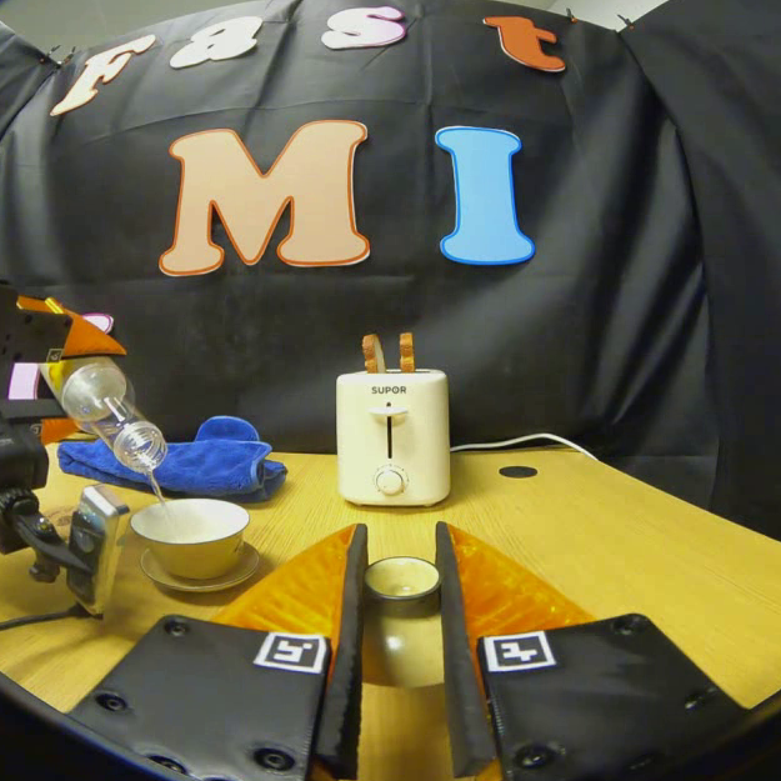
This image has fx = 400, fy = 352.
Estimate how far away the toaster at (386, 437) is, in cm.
44.0
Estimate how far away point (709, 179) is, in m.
0.508
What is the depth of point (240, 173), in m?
0.625
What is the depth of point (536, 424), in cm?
65.7
